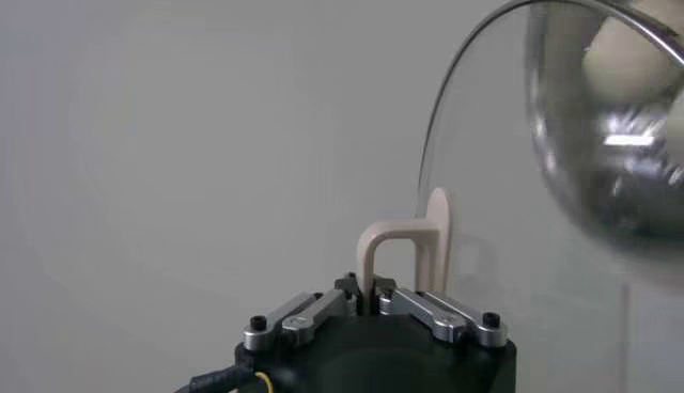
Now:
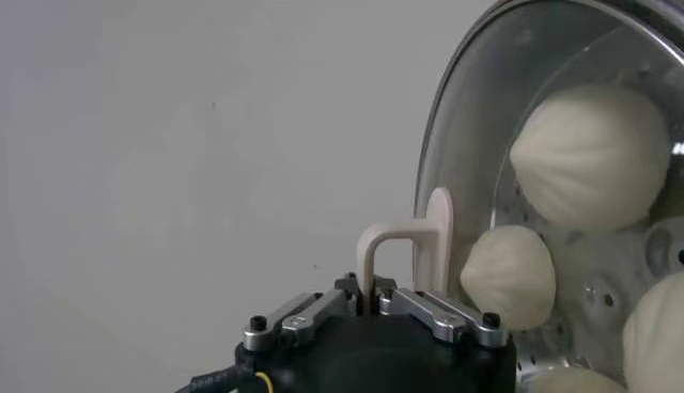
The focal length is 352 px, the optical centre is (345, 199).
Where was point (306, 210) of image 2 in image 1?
[404, 86]
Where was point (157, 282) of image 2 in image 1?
[273, 164]
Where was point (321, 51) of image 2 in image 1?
out of view
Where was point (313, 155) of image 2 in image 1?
[409, 32]
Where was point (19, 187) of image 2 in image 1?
[160, 88]
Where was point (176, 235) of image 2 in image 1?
[288, 119]
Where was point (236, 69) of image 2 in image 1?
out of view
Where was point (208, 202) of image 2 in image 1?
[315, 86]
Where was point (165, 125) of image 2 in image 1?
[275, 19]
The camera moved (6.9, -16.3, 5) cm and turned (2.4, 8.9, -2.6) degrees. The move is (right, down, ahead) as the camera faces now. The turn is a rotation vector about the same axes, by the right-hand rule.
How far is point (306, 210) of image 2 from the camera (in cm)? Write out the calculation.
Match in image 1: (404, 86)
Lens distortion: small
Corrected for the turn = (404, 86) rotated by (-2.4, -8.9, 2.6) degrees = (353, 105)
Shift in y = 105 - 210 = -105 px
Pixels from centre = 105 - 199 = -94 px
Depth = (focal length × move down - pixels from centre × move ahead) / shift = (352 × (-16.3) - (-94) × 5) / (-105) = (-5737.6 - (-470)) / (-105) = -5267.6 / (-105) = 50.2 cm
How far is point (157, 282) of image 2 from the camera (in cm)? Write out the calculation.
Match in image 1: (273, 164)
Lens distortion: small
Corrected for the turn = (273, 164) rotated by (-2.4, -8.9, 2.6) degrees = (215, 173)
Shift in y = 173 - 282 = -109 px
Pixels from centre = 173 - 199 = -26 px
Depth = (focal length × move down - pixels from centre × move ahead) / shift = (352 × (-16.3) - (-26) × 5) / (-109) = (-5737.6 - (-130)) / (-109) = -5607.6 / (-109) = 51.4 cm
